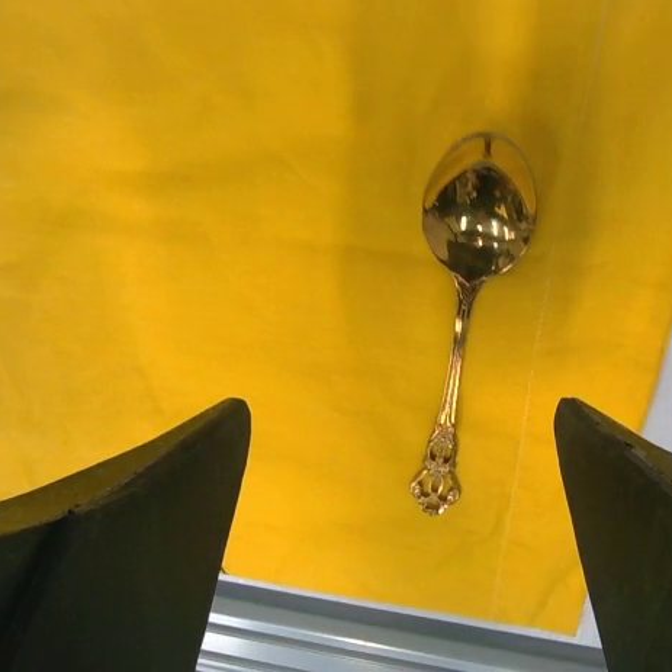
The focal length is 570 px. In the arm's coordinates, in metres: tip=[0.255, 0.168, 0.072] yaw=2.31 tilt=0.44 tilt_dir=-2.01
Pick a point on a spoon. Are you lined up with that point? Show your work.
Spoon: pixel (478, 206)
Spot straight below the gripper: (432, 311)
Gap right in the picture ≈ 0.015 m
Gap up in the picture ≈ 0.045 m
Picture right, in the arm's axes = (cos(yaw), sin(yaw)) = (cos(2.31), sin(2.31)) = (-0.674, 0.739)
Picture up, in the arm's axes = (-sin(yaw), cos(yaw)) = (-0.739, -0.674)
Move = gap right · picture right + gap up · picture up = 0.015 · (-0.674, 0.739) + 0.045 · (-0.739, -0.674) = (-0.043, -0.019) m
Goal = tip + move = (0.255, 0.168) + (-0.043, -0.019) = (0.212, 0.149) m
Distance to move = √((-0.043)² + (-0.019)²) = 0.047 m
Lined up (within 0.02 m)? 0.047 ≥ 0.02, so no
